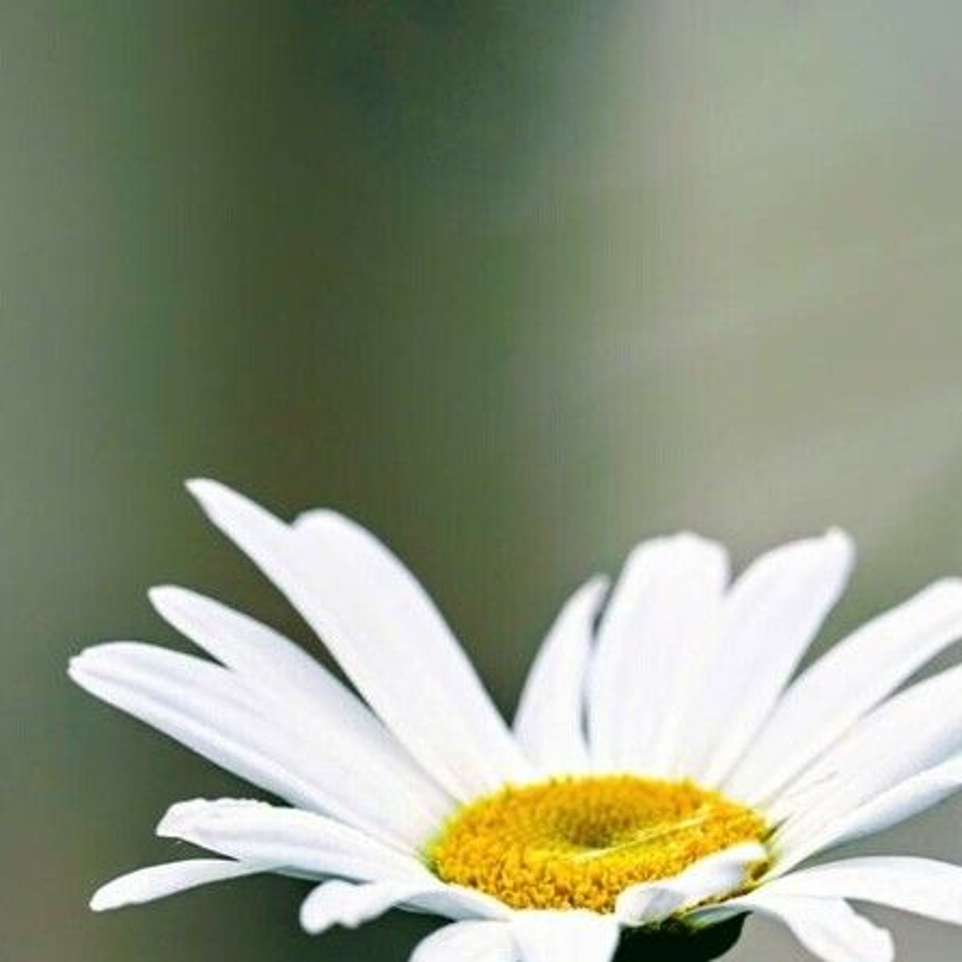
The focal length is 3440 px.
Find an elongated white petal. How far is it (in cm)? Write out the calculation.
Pixel: (251, 738)
Edges: (87, 652), (432, 829)
Apparent size = sqrt((432 - 87)^2 + (829 - 652)^2) = 388 px
True size: about 2.2 cm
Distance = focal length * true size / apparent size = 3440 * 2.2 / 388 = 19.5 cm
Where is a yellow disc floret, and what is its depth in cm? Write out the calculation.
Pixel: (587, 840)
Edges: (428, 857), (760, 818)
Apparent size = sqrt((760 - 428)^2 + (857 - 818)^2) = 334 px
True size: about 2.0 cm
Distance = focal length * true size / apparent size = 3440 * 2.0 / 334 = 20.6 cm
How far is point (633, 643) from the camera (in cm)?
22.9
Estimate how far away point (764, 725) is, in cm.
21.6
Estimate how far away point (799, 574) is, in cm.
22.6
